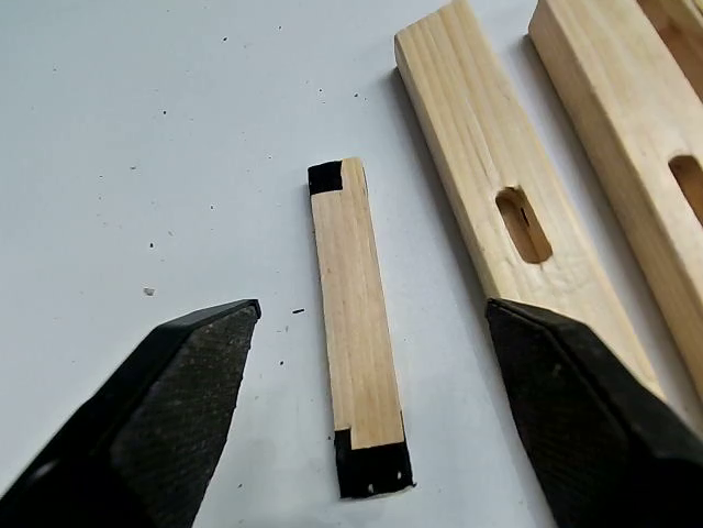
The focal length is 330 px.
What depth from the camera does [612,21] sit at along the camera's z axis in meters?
0.139

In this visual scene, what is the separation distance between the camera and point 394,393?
4.95 inches

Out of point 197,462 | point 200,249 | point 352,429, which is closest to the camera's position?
point 197,462

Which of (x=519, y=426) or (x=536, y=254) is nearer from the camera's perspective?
(x=519, y=426)

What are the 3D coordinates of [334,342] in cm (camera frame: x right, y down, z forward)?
(-1.1, 2.3, 13.4)

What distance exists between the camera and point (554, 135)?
15.3 cm

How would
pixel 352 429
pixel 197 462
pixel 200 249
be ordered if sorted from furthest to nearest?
pixel 200 249 > pixel 352 429 > pixel 197 462

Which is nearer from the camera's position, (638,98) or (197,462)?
(197,462)

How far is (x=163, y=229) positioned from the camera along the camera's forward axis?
0.169 metres

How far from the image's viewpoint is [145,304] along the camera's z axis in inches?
6.27

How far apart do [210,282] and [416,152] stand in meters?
0.116

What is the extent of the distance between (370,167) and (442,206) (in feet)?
0.131

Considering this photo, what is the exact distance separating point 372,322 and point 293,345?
0.036 meters

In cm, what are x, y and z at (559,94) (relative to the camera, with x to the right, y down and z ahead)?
(9.1, -8.9, 15.4)

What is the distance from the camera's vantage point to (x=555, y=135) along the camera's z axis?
0.153 m

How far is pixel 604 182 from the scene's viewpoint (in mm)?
140

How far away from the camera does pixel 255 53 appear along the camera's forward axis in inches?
7.58

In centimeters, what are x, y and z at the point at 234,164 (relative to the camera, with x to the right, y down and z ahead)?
(-6.6, -6.3, 17.3)

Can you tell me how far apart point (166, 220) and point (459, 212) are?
14.4cm

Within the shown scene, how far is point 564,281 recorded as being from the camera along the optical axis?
0.391ft

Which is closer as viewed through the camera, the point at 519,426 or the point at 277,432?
the point at 519,426

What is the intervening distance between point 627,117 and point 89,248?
0.252 metres

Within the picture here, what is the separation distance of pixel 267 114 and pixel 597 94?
15.3cm
